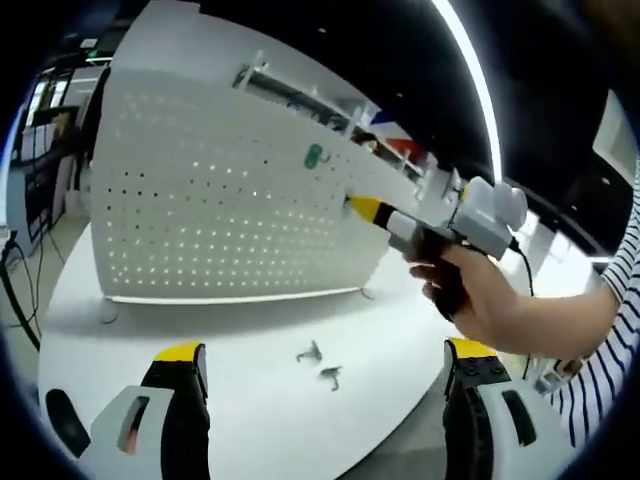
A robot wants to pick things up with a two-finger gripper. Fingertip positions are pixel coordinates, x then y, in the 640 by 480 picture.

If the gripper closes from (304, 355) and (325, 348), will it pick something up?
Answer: Yes

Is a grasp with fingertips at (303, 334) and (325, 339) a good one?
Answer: No

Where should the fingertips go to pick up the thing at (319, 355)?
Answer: [[302, 349], [325, 354]]

